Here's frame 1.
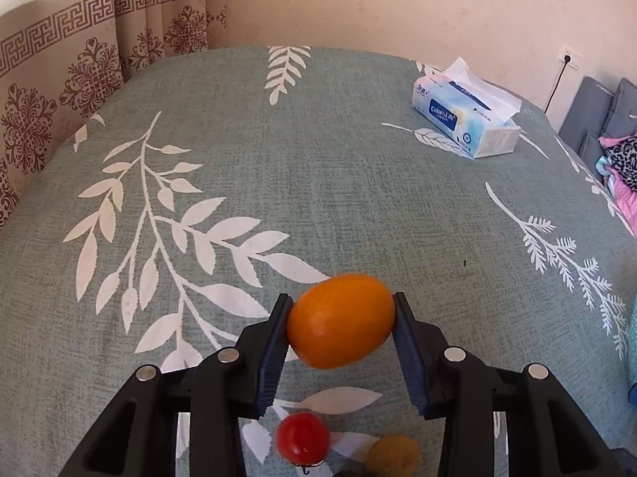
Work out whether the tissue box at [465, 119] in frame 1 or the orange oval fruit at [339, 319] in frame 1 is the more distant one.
the tissue box

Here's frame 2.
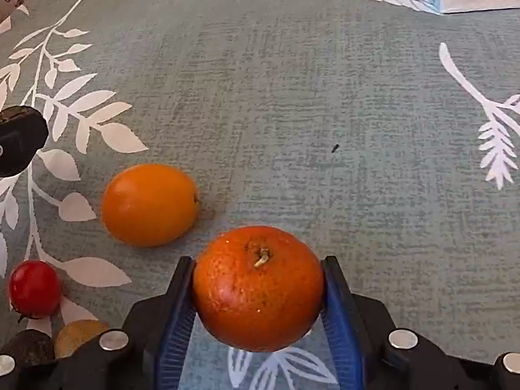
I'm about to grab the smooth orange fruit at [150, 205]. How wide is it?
1.7 inches

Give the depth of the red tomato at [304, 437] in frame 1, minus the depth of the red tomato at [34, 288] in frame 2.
-1.9 inches

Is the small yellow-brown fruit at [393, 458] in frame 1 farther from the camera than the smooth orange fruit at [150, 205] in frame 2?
nope

